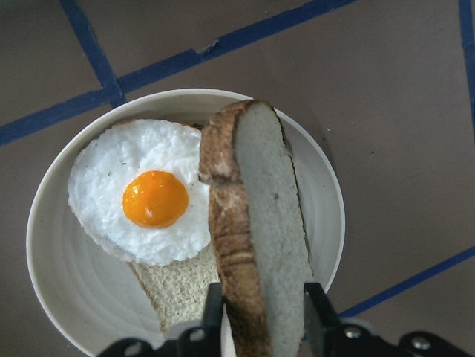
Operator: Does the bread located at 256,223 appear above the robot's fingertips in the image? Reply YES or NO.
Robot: YES
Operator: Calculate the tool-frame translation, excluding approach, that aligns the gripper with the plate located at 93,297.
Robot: left by 11.0 centimeters, down by 2.7 centimeters
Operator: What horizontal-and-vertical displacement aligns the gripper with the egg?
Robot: left by 6.8 centimeters, up by 4.4 centimeters
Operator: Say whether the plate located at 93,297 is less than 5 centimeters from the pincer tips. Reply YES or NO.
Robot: NO
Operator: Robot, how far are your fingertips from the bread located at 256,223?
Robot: 4.7 centimeters
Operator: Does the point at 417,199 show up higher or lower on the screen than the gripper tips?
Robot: higher
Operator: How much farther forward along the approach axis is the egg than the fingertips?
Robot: 3.7 centimeters
